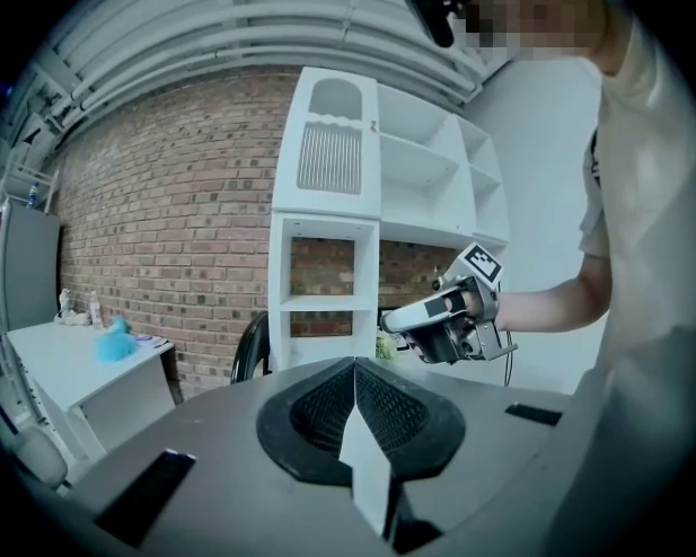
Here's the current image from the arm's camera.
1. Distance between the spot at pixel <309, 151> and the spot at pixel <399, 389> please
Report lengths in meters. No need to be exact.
0.56 m
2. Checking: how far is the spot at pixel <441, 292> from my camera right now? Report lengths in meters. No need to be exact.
0.19 m
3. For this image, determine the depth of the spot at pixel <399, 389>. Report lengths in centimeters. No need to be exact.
7 cm
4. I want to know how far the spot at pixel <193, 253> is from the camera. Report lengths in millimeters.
612 mm
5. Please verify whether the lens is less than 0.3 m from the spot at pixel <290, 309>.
no
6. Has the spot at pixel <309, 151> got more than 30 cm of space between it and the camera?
yes
